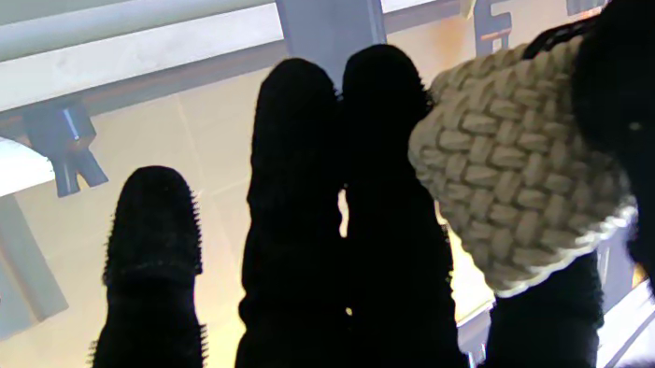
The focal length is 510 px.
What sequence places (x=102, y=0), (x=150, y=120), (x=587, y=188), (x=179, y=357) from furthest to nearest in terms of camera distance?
(x=150, y=120) > (x=102, y=0) > (x=179, y=357) > (x=587, y=188)

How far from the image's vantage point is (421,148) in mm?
96

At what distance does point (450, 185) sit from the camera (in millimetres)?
91

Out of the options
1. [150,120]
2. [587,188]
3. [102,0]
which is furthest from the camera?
[150,120]

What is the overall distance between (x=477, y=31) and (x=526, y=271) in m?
0.430

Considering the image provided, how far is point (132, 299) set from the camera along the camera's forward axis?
12.5 centimetres

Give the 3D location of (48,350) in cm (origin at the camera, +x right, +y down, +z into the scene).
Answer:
(-18.6, 11.1, 36.9)

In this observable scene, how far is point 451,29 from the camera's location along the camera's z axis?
450mm

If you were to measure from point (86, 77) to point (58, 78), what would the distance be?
1.5cm

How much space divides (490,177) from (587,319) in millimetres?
54

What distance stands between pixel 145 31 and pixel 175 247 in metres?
0.245

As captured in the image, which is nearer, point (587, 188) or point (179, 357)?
point (587, 188)

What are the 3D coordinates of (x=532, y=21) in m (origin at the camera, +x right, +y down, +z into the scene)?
(0.211, -0.167, 0.499)

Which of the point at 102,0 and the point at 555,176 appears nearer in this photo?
the point at 555,176

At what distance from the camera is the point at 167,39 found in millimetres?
339

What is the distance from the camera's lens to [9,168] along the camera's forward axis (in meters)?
0.323

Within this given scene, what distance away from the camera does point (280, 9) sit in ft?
1.207

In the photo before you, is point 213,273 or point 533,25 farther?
point 533,25

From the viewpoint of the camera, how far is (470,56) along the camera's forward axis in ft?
1.545

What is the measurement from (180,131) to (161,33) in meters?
0.066

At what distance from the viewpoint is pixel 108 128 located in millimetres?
341

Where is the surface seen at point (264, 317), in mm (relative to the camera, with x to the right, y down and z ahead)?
(-12, 26, 106)
